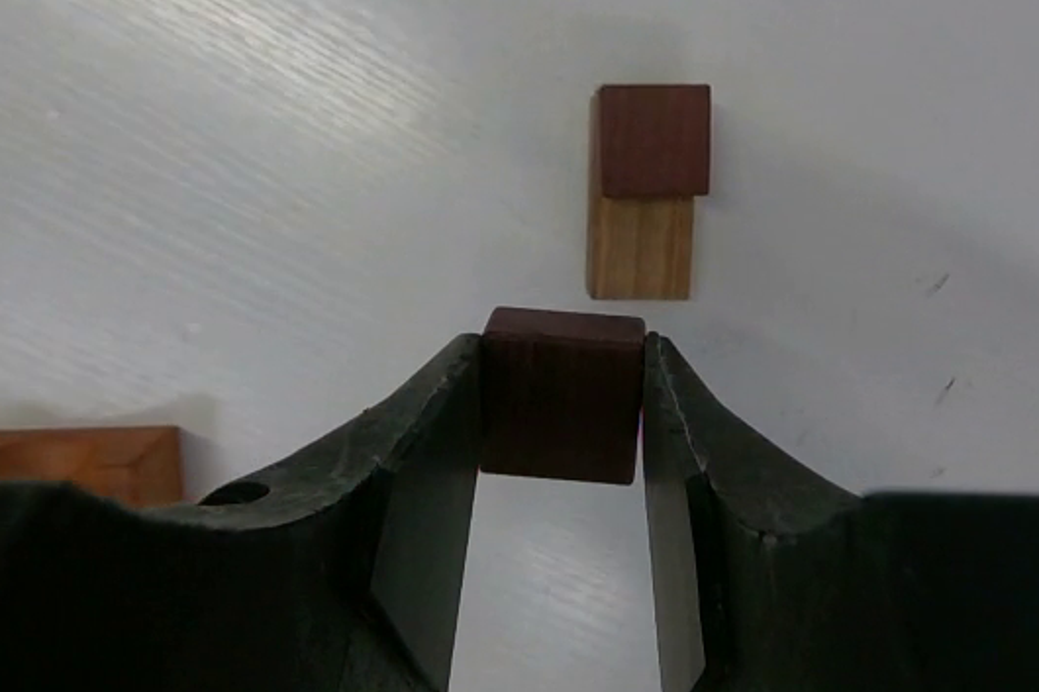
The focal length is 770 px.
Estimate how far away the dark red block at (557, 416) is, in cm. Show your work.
True size ≈ 3.1 cm
Endpoints: (553, 476), (565, 312)
Size in the image = sqrt((565 - 553)^2 + (476 - 312)^2) = 164 px
Depth = focal length * true size / size in the image = 770 * 3.1 / 164 = 14.6 cm
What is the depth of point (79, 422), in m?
0.227
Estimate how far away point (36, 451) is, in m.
0.215
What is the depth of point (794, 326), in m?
0.249
